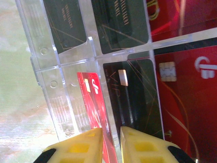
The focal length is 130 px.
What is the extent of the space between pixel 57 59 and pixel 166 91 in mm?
116

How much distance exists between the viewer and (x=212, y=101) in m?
0.063

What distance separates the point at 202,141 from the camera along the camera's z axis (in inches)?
2.81

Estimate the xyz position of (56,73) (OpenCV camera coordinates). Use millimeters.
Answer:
(-59, -9, 148)

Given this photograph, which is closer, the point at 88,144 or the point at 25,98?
the point at 88,144

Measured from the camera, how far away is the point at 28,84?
0.143 meters

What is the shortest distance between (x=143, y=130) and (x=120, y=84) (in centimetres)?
3.4

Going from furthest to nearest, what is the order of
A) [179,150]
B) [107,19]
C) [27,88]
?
[27,88] > [107,19] > [179,150]

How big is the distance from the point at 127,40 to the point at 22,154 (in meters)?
0.173

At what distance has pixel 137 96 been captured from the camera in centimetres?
8.2

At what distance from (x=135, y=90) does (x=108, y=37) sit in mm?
39

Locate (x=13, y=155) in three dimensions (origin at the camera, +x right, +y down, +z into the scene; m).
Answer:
(-0.110, 0.084, 0.150)

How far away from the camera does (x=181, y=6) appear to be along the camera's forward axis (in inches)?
2.45

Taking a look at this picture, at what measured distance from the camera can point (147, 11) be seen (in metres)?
0.072

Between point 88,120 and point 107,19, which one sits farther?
point 88,120

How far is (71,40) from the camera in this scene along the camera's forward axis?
9.6 centimetres

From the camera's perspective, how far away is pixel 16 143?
5.87 inches
